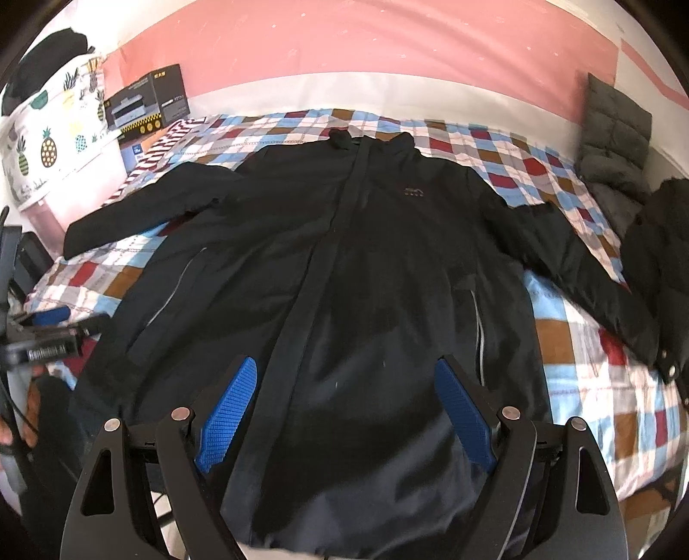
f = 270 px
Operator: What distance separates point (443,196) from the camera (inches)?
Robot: Around 15.7in.
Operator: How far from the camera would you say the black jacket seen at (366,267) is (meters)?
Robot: Close to 0.283m.
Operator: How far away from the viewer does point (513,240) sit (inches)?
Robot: About 12.5in.
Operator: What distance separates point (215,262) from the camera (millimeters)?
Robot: Depth: 296mm.
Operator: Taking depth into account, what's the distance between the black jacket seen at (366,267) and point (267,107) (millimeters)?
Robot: Somewhere around 856mm.
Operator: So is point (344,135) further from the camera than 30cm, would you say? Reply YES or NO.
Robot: YES.
